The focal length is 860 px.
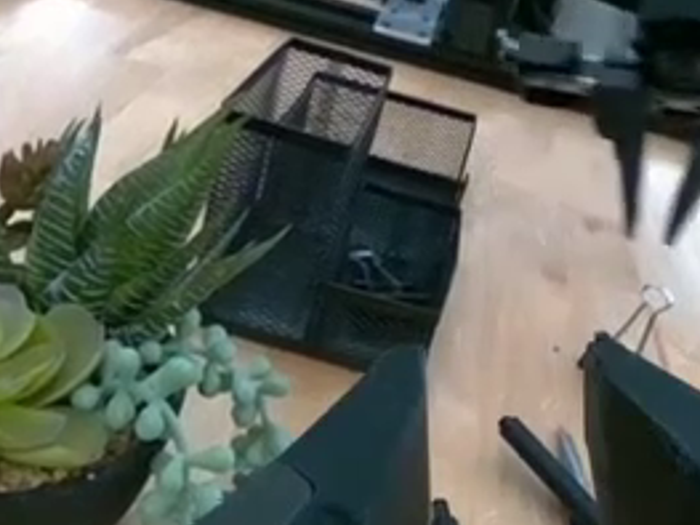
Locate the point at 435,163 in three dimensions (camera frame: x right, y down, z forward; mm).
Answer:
(52, -59, 514)

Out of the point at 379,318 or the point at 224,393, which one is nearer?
the point at 224,393

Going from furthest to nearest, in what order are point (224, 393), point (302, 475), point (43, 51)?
point (43, 51) → point (224, 393) → point (302, 475)

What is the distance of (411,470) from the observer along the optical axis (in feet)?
0.262

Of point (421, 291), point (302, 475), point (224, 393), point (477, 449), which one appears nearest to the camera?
point (302, 475)

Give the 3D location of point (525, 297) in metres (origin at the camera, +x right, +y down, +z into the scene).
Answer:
(0.093, 0.018, 0.450)

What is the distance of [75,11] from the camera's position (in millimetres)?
653

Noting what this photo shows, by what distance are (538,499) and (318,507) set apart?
0.928ft

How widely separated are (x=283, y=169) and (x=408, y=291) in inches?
3.55

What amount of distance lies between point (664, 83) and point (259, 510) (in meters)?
0.410

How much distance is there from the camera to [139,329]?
0.815 feet

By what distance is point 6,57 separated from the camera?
561 mm

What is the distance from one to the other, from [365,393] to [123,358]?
15.9 centimetres

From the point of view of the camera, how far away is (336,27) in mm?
729

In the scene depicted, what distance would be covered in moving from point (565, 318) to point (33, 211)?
27.7 cm

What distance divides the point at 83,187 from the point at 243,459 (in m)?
0.096

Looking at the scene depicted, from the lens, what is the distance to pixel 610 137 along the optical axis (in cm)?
45.4

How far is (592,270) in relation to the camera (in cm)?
49.0

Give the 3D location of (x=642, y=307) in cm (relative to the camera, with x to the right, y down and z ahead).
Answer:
(16.2, 2.5, 46.6)

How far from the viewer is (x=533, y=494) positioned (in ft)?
1.085

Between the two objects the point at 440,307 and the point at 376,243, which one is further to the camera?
the point at 376,243

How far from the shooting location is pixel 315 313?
37.4 centimetres
